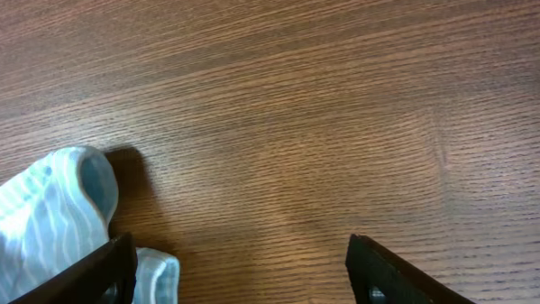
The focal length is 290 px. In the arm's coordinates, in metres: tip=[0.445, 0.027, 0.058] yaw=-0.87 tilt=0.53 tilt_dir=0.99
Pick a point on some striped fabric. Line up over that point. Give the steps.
Striped fabric: pixel (36, 223)
Spot straight below the gripper: (268, 213)
Offset right in the image ≈ -0.144 m
Offset up in the image ≈ -0.012 m
Image right, in the arm's axes = (cos(yaw), sin(yaw)) = (cos(-0.87), sin(-0.87)) = (0.645, -0.764)
Image up, in the arm's axes = (-sin(yaw), cos(yaw)) = (0.764, 0.645)
Move = offset right * image right + offset up * image up = -0.144 * (0.645, -0.764) + (-0.012) * (0.764, 0.645) = (-0.102, 0.102) m
Target = tip + move = (0.445, 0.027) + (-0.102, 0.102) = (0.343, 0.129) m
Distance to move = sqrt((-0.102)^2 + 0.102^2) = 0.144 m
Lined up to begin with (within 0.02 m)? 0.144 >= 0.02, so no
